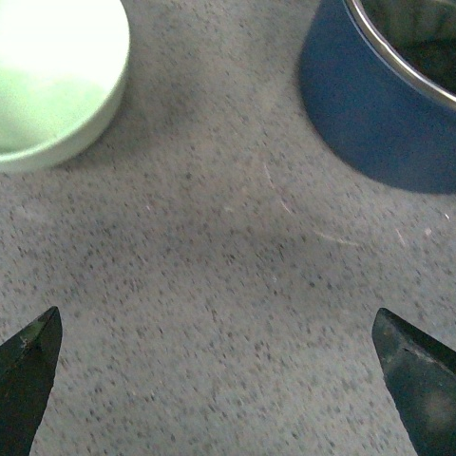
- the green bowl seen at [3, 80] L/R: left
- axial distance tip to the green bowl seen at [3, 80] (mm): 198
